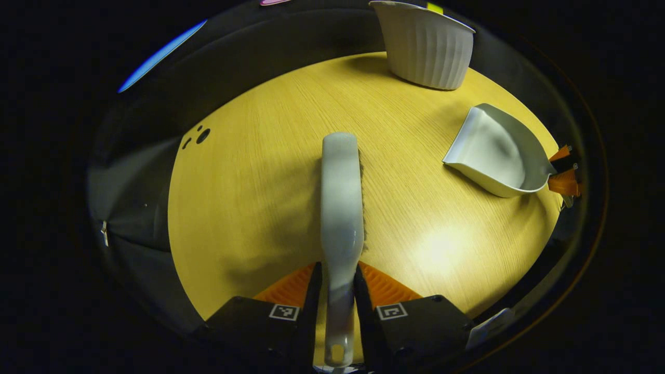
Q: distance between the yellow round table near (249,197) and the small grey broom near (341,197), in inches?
Somewhere around 6.0 inches.
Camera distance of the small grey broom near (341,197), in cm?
I'd say 13.0 centimetres.
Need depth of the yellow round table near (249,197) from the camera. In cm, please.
It's 21.7 centimetres away.
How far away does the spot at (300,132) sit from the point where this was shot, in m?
I'd say 0.242 metres.
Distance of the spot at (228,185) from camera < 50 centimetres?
Yes
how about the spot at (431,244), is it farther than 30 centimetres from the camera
No
